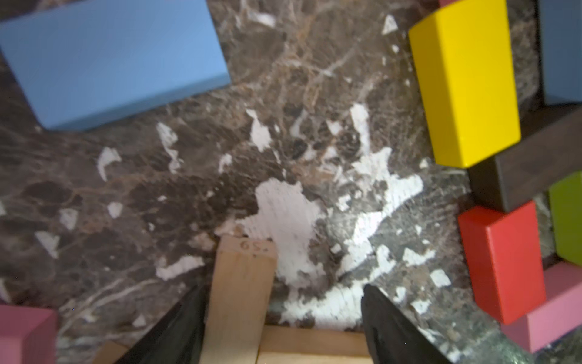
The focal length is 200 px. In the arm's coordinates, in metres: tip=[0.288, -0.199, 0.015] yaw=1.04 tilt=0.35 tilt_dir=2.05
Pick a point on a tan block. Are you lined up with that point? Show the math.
Tan block: at (240, 299)
Where the gripper would land: (281, 285)
Gap right in the picture ≈ -0.019 m
Gap up in the picture ≈ 0.007 m (as if seen from straight overhead; perspective puts the point's pixel below the landing spot)
Picture right, in the arm's axes = (cos(yaw), sin(yaw)) = (cos(1.04), sin(1.04)) = (0.506, 0.862)
Picture up, in the arm's axes = (-sin(yaw), cos(yaw)) = (-0.862, 0.506)
Move = gap right × picture right + gap up × picture up = -0.019 × (0.506, 0.862) + 0.007 × (-0.862, 0.506) = (-0.016, -0.013) m
Goal = tip + move = (0.288, -0.199) + (-0.016, -0.013) = (0.272, -0.212) m
Distance to move = √((-0.016)² + (-0.013)²) = 0.021 m
Lined up (within 0.02 m)? 0.021 ≥ 0.02, so no
